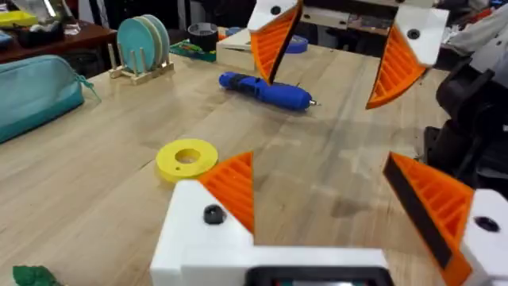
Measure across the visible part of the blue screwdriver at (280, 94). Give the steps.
Physical size ~ 21.7 cm
Edges: (219, 81), (317, 103)
Size in the image = sqrt((317 - 219)**2 + (103 - 81)**2) = 100 px
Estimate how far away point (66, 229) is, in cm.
33.0
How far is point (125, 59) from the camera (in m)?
0.673
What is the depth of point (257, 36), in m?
0.293
